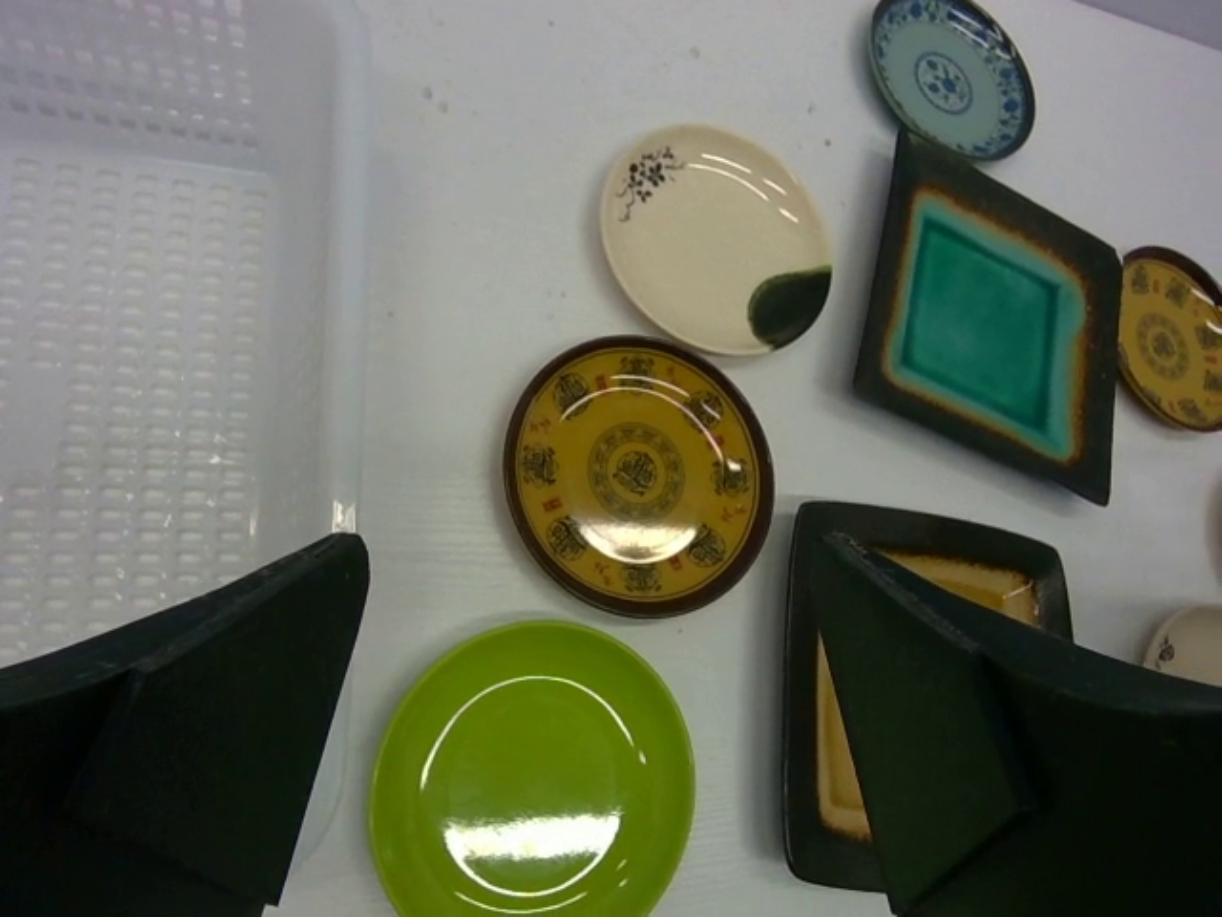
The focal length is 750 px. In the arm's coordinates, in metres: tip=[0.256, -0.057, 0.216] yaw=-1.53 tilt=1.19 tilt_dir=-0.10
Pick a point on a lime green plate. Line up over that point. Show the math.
Lime green plate: pixel (531, 791)
Spot straight below the gripper: (451, 628)
Error right in the picture ≈ 0.039 m
Error up in the picture ≈ -0.074 m
Picture right, in the arm's axes = (cos(yaw), sin(yaw)) = (cos(-1.53), sin(-1.53)) = (0.041, -0.999)
Picture up, in the arm's axes = (-sin(yaw), cos(yaw)) = (0.999, 0.041)
Move = error right * picture right + error up * picture up = 0.039 * (0.041, -0.999) + (-0.074) * (0.999, 0.041) = (-0.072, -0.042) m
Target = tip + move = (0.256, -0.057) + (-0.072, -0.042) = (0.184, -0.099) m
Length of the move = sqrt((-0.072)^2 + (-0.042)^2) = 0.083 m
Already lined up (within 0.02 m)? 0.083 >= 0.02, so no
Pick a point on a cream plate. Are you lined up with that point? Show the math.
Cream plate: pixel (715, 239)
Spot straight below the gripper: (451, 628)
Error right in the picture ≈ 0.142 m
Error up in the picture ≈ 0.229 m
Picture right, in the arm's axes = (cos(yaw), sin(yaw)) = (cos(-1.53), sin(-1.53)) = (0.041, -0.999)
Picture up, in the arm's axes = (-sin(yaw), cos(yaw)) = (0.999, 0.041)
Move = error right * picture right + error up * picture up = 0.142 * (0.041, -0.999) + 0.229 * (0.999, 0.041) = (0.235, -0.132) m
Target = tip + move = (0.256, -0.057) + (0.235, -0.132) = (0.491, -0.189) m
Length of the move = sqrt(0.235^2 + (-0.132)^2) = 0.270 m
Lined up (within 0.02 m)? 0.270 >= 0.02, so no
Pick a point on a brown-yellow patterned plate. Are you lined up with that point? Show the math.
Brown-yellow patterned plate: pixel (638, 463)
Spot straight below the gripper: (451, 628)
Error right in the picture ≈ 0.093 m
Error up in the picture ≈ 0.086 m
Picture right, in the arm's axes = (cos(yaw), sin(yaw)) = (cos(-1.53), sin(-1.53)) = (0.041, -0.999)
Picture up, in the arm's axes = (-sin(yaw), cos(yaw)) = (0.999, 0.041)
Move = error right * picture right + error up * picture up = 0.093 * (0.041, -0.999) + 0.086 * (0.999, 0.041) = (0.090, -0.089) m
Target = tip + move = (0.256, -0.057) + (0.090, -0.089) = (0.346, -0.146) m
Length of the move = sqrt(0.090^2 + (-0.089)^2) = 0.127 m
Lined up (within 0.02 m)? 0.127 >= 0.02, so no
